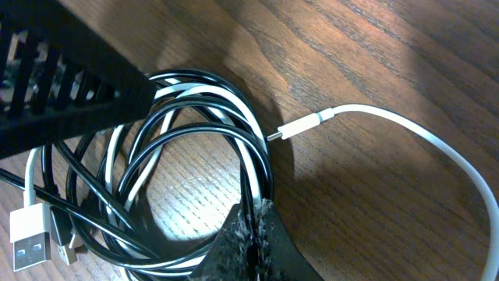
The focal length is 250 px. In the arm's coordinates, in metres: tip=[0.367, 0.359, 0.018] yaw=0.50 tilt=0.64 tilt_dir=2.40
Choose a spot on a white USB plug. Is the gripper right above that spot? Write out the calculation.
White USB plug: pixel (27, 242)
Spot straight below the gripper: (258, 223)
Error right in the image ≈ -0.108 m
Error up in the image ≈ -0.010 m
Image right, in the arm's axes = (cos(yaw), sin(yaw)) = (cos(0.50), sin(0.50)) = (0.878, 0.479)
Image up, in the arm's axes = (-sin(yaw), cos(yaw)) = (-0.479, 0.878)
Move = error right × image right + error up × image up = -0.108 × (0.878, 0.479) + (-0.010) × (-0.479, 0.878) = (-0.090, -0.061) m
New position = tip + move = (0.367, 0.359) + (-0.090, -0.061) = (0.277, 0.298) m
Distance to move = √((-0.090)² + (-0.061)²) = 0.109 m
Lined up (within 0.02 m)? 0.109 ≥ 0.02, so no
